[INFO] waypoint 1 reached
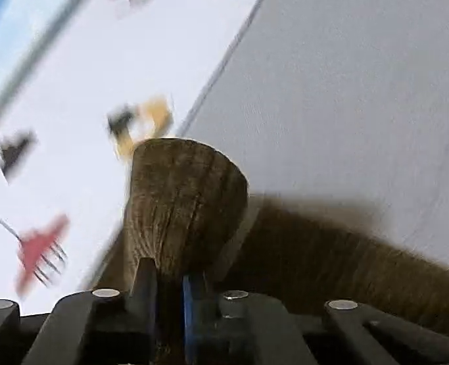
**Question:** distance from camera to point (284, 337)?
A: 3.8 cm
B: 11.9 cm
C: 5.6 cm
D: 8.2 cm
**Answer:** D

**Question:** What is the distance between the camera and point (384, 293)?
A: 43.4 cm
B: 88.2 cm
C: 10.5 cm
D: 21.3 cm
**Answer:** D

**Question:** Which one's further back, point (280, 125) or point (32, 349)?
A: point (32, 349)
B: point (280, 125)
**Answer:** B

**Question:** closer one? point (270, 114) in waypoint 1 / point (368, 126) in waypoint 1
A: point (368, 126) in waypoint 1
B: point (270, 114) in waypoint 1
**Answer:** A

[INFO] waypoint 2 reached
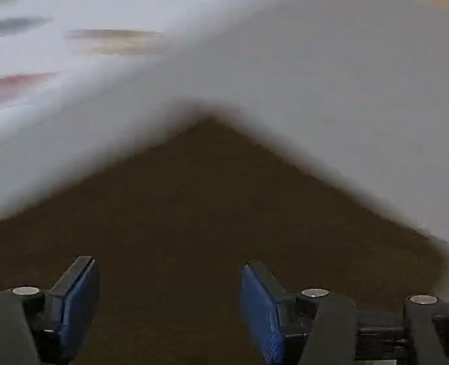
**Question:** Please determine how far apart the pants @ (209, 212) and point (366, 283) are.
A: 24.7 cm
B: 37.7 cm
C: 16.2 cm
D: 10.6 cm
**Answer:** D

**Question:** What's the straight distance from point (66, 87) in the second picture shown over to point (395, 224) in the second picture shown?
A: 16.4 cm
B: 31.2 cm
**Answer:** B

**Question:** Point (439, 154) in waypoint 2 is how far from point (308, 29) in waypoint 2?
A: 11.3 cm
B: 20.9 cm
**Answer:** B

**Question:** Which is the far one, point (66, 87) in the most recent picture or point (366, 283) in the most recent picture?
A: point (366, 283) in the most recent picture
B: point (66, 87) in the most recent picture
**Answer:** B

